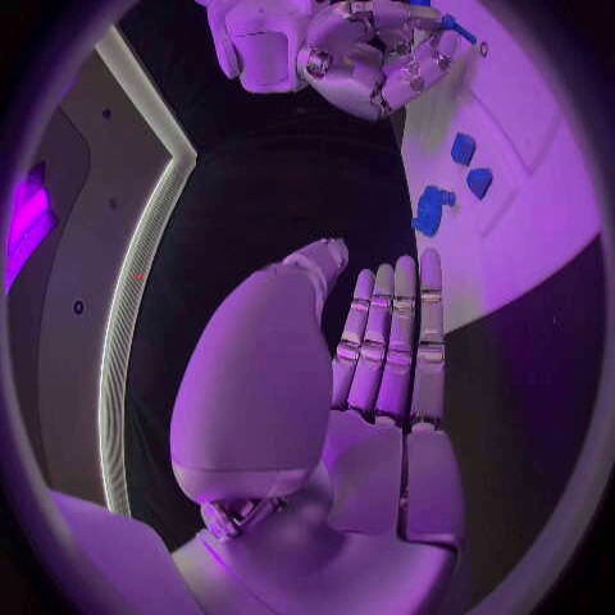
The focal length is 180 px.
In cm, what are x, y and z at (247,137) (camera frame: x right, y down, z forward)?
(-49.5, -111.2, 113.0)

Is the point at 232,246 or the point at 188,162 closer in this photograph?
the point at 232,246

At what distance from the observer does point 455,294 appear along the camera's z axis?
16.1 cm

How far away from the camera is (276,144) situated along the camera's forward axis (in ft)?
3.322

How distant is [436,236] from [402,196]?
2.271ft

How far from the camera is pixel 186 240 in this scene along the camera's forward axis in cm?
97.8

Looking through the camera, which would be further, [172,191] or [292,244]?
[172,191]

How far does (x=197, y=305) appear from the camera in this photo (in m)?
0.820

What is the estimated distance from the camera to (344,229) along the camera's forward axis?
0.750 metres

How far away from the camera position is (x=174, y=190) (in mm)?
1131

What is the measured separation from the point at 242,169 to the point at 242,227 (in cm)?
44.6

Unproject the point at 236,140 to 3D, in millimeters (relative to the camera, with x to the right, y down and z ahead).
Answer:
(-615, -1144, 1166)

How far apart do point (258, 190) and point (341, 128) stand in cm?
65.1

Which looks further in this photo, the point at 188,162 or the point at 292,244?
the point at 188,162

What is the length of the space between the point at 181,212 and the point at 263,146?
2.457 ft

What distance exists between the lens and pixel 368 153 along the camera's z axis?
0.834m

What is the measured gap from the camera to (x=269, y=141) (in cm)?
103.9

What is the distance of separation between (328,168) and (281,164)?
305 mm

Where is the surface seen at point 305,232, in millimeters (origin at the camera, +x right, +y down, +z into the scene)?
(-15, -279, 786)

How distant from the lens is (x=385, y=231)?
711 mm

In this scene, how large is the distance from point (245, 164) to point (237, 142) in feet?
1.158
